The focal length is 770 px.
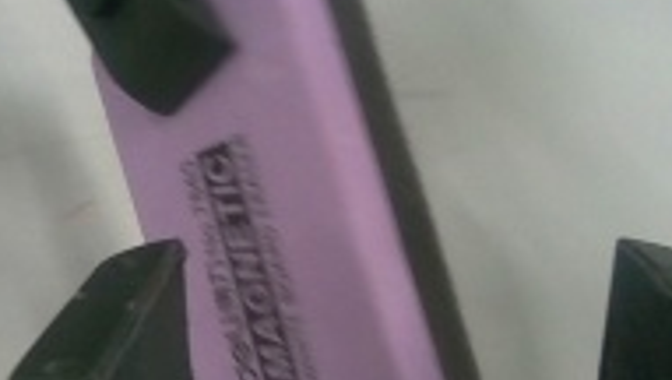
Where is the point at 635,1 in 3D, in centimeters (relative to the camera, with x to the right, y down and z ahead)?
(7.9, -4.9, 20.6)

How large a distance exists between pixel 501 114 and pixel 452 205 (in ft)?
0.097

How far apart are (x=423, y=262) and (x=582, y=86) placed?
0.099 meters

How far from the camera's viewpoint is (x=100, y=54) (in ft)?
0.459

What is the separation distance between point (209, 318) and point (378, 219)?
39 mm

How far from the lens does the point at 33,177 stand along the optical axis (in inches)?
11.48

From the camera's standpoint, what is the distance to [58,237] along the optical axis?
0.270 metres

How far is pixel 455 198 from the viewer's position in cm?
22.1

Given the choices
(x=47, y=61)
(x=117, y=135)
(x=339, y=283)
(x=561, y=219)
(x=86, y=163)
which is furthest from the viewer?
(x=47, y=61)

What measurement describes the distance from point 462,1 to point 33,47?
20.9cm

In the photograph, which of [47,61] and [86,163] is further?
[47,61]

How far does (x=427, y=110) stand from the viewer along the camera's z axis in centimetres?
23.9

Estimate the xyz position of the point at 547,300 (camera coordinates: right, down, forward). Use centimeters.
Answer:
(5.4, 2.8, 19.4)

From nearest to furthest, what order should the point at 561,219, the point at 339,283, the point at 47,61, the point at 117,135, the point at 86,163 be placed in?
1. the point at 339,283
2. the point at 117,135
3. the point at 561,219
4. the point at 86,163
5. the point at 47,61

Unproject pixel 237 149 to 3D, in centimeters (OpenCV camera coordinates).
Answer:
(-1.7, -0.7, 13.5)

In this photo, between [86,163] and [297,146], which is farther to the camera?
[86,163]

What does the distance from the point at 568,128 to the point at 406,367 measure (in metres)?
0.106

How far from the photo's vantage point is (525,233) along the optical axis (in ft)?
0.668

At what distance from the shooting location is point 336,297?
129 millimetres

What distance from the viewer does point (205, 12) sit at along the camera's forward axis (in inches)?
5.23

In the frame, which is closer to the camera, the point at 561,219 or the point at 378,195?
the point at 378,195

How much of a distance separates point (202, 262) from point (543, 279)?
9.6cm

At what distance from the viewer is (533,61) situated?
0.220m
